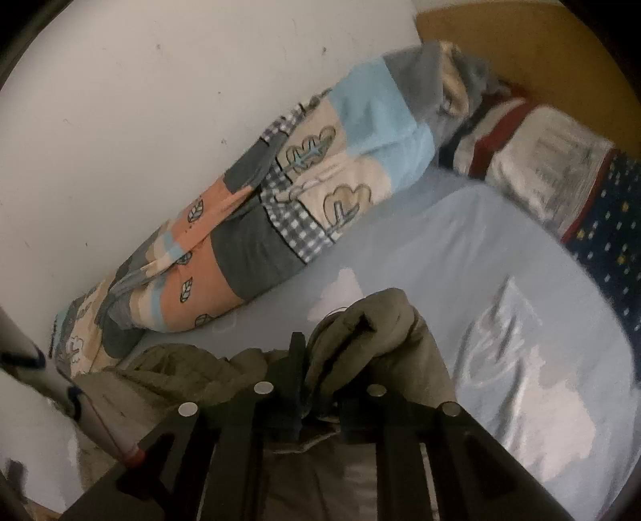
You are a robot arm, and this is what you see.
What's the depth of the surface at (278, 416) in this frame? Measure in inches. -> That's 2.6 inches.
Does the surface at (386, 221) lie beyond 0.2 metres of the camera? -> Yes
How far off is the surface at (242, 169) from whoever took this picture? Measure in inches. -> About 18.5 inches from the camera.
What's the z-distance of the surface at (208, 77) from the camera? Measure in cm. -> Around 52.1 centimetres.
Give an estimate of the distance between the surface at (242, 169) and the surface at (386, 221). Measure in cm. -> Just about 31.2 centimetres.
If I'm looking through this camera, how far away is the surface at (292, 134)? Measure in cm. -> The camera is 41.9 centimetres from the surface at (292, 134).
